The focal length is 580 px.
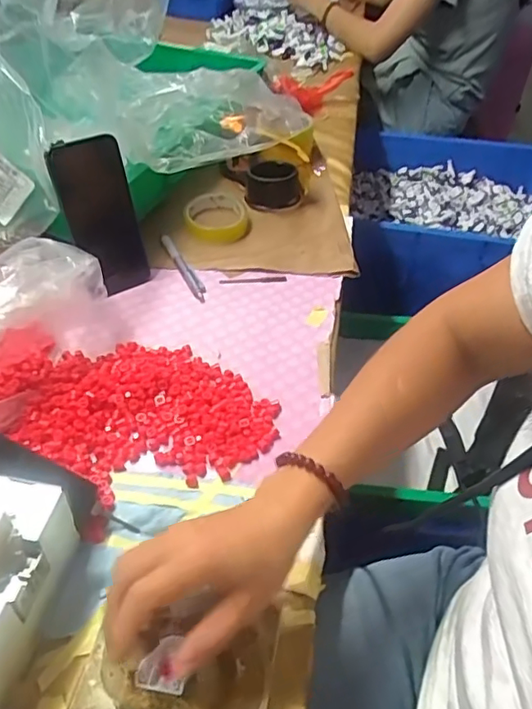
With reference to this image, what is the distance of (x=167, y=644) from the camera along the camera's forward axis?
0.36 m

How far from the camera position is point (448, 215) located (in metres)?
1.36

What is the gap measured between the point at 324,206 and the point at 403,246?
0.40m

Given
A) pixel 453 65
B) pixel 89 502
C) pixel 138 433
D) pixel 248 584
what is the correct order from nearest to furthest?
pixel 248 584 < pixel 89 502 < pixel 138 433 < pixel 453 65

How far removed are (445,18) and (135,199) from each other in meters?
1.21

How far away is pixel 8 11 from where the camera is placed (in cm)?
62.0

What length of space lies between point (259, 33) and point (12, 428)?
1.32m

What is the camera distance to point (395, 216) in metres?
1.33

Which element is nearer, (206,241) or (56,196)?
(56,196)

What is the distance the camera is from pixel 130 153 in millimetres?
721

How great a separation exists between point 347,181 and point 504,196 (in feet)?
2.53

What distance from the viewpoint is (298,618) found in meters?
0.41

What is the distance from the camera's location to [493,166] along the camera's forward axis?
1548mm

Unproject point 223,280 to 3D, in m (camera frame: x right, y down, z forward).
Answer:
(-0.052, -0.089, 0.697)

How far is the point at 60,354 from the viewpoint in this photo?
578 millimetres

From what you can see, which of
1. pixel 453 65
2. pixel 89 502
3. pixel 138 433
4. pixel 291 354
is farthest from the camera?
pixel 453 65

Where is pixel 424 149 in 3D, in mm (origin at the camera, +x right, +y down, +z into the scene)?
(426, -552, 1560)

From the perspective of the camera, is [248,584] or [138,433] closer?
[248,584]

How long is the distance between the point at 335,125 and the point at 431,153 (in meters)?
0.59

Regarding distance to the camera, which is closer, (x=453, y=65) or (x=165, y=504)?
(x=165, y=504)

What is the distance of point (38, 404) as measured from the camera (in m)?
0.51

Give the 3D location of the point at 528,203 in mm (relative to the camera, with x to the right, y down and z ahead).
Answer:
(665, -383, 1467)

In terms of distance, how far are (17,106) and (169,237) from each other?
221 mm
